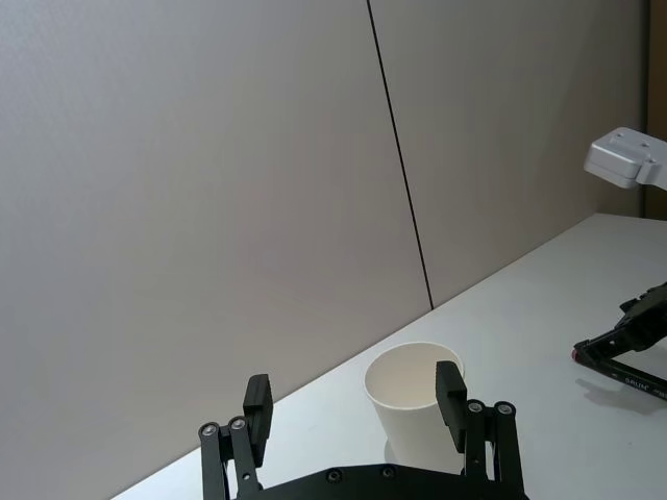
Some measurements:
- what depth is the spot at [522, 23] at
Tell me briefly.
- The spot at [522, 23] sits about 24.0 in away.
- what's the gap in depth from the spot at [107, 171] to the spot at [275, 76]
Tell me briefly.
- It's 2.4 in farther away.
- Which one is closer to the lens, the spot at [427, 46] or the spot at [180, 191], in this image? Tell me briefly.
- The nearer one is the spot at [180, 191].
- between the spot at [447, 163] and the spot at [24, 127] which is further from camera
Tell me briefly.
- I think the spot at [447, 163].
